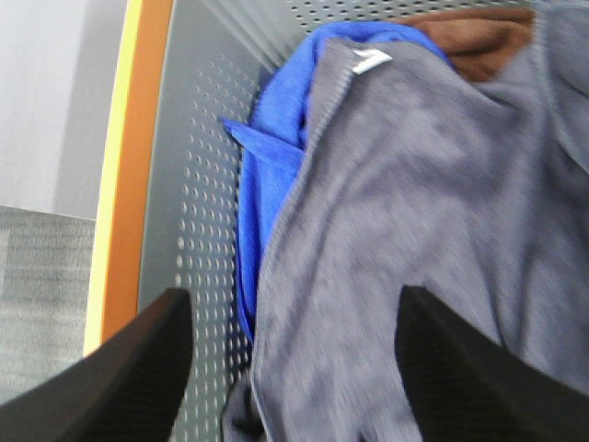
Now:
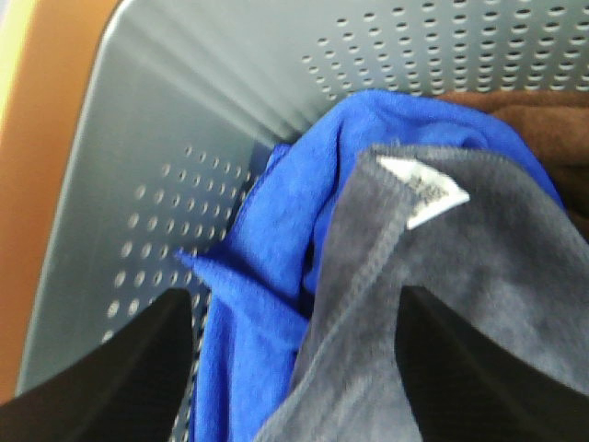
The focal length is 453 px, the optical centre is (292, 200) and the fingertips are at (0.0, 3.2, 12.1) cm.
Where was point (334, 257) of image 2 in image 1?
[316, 102]
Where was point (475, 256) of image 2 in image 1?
[398, 97]
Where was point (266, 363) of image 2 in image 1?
[281, 184]
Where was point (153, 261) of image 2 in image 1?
[208, 120]
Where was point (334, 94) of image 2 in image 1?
[309, 29]
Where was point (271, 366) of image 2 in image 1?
[284, 186]
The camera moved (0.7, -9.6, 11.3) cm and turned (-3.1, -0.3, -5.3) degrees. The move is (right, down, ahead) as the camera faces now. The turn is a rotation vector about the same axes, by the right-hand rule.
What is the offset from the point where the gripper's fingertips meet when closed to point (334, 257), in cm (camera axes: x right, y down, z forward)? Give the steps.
Same point in image 1: (316, 102)
Lens distortion: small
Corrected for the turn = (316, 102) rotated by (3.1, 0.3, 5.3) degrees = (329, 79)
Disparity in y = 79 - 257 = -178 px
Pixels from centre = 79 - 200 = -121 px
Depth = (focal length * move down - pixels from centre * move ahead) / disparity = (453 * (-9.6) - (-121) * 11.3) / (-178) = (-4348.8 - (-1367.3)) / (-178) = -2981.5 / (-178) = 16.8 cm
Right of the camera = (x - centre x) * depth / focal length = (334 - 292) * 16.8 / 453 = 1.6 cm
Down from the camera = (y - centre y) * depth / focal length = (257 - 200) * 16.8 / 453 = 2.1 cm
Offset = (right, down, depth) - fingertips = (1.6, 2.1, 16.8) - (0.0, 3.2, 12.1) = (1.6, -1.1, 4.7) cm
Is that point where the fingertips would close? no
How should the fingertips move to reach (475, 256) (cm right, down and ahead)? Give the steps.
Same point in image 1: (398, 97)
Lens distortion: small
Corrected for the turn = (398, 97) rotated by (3.1, 0.3, 5.3) degrees = (412, 81)
Disparity in y = 81 - 256 = -175 px
Pixels from centre = 81 - 200 = -119 px
Depth = (focal length * move down - pixels from centre * move ahead) / disparity = (453 * (-9.6) - (-119) * 11.3) / (-175) = (-4348.8 - (-1344.7)) / (-175) = -3004.1 / (-175) = 17.2 cm
Right of the camera = (x - centre x) * depth / focal length = (475 - 292) * 17.2 / 453 = 6.9 cm
Down from the camera = (y - centre y) * depth / focal length = (256 - 200) * 17.2 / 453 = 2.1 cm
Offset = (right, down, depth) - fingertips = (6.9, 2.1, 17.2) - (0.0, 3.2, 12.1) = (6.9, -1.1, 5.1) cm
Is that point where the fingertips would close? no
